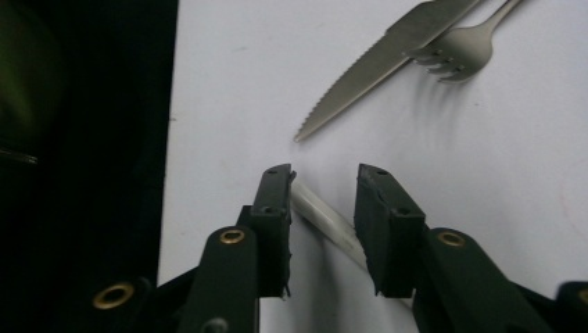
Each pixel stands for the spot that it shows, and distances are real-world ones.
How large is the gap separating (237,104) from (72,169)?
0.098m

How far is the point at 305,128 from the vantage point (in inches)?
4.77

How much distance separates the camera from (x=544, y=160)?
11.6 centimetres

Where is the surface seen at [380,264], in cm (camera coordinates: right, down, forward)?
(2.0, 2.3, 7.0)

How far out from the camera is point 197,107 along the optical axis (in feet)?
0.422

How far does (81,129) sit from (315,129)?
0.423 ft

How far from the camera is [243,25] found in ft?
0.475

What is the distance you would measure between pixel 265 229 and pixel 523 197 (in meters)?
0.100

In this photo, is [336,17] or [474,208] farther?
[336,17]

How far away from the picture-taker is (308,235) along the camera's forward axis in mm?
108

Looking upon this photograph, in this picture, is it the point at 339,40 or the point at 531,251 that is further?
the point at 339,40

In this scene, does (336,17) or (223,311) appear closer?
(223,311)

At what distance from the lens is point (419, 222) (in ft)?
0.213

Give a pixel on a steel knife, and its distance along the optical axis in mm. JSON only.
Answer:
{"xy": [373, 68], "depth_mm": 130}

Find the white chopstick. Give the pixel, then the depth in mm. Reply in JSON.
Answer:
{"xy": [326, 219], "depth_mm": 106}

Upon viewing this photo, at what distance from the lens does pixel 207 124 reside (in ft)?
0.412

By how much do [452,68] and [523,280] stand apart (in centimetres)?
8.6

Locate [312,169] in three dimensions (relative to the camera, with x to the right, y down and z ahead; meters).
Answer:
(0.007, 0.001, 0.117)

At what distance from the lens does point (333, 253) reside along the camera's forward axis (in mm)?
105

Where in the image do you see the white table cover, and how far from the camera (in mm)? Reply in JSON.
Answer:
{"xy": [228, 83], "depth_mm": 133}
